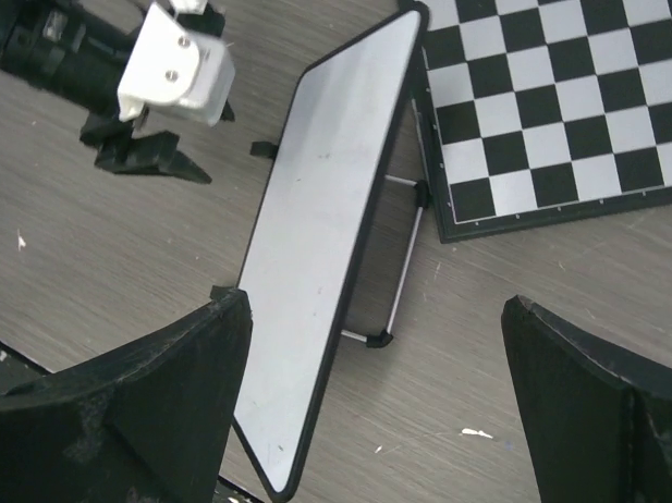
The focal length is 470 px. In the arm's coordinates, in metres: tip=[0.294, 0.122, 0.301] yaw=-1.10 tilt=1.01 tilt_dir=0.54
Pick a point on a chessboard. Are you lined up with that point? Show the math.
Chessboard: pixel (610, 95)
Going straight down, the gripper lands at: (415, 307)
Gap right in the picture ≈ 0.171 m
Gap up in the picture ≈ 0.182 m
Picture right, in the arm's axes = (cos(yaw), sin(yaw)) = (cos(-1.10), sin(-1.10)) = (0.454, -0.891)
Picture up, in the arm's axes = (-sin(yaw), cos(yaw)) = (0.891, 0.454)
Move = gap right · picture right + gap up · picture up = 0.171 · (0.454, -0.891) + 0.182 · (0.891, 0.454) = (0.240, -0.070) m
Goal = tip + move = (0.294, 0.122) + (0.240, -0.070) = (0.534, 0.052) m
Distance to move = √(0.240² + (-0.070)²) = 0.250 m
Lined up (within 0.02 m)? 0.250 ≥ 0.02, so no
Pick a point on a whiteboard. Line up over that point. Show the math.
Whiteboard: pixel (351, 91)
Going straight down, the gripper lands at: (415, 307)
Gap right in the picture ≈ -0.035 m
Gap up in the picture ≈ 0.142 m
Picture right, in the arm's axes = (cos(yaw), sin(yaw)) = (cos(-1.10), sin(-1.10)) = (0.454, -0.891)
Picture up, in the arm's axes = (-sin(yaw), cos(yaw)) = (0.891, 0.454)
Move = gap right · picture right + gap up · picture up = -0.035 · (0.454, -0.891) + 0.142 · (0.891, 0.454) = (0.111, 0.096) m
Goal = tip + move = (0.294, 0.122) + (0.111, 0.096) = (0.405, 0.218) m
Distance to move = √(0.111² + 0.096²) = 0.147 m
Lined up before the move (within 0.02 m)? 0.147 ≥ 0.02, so no
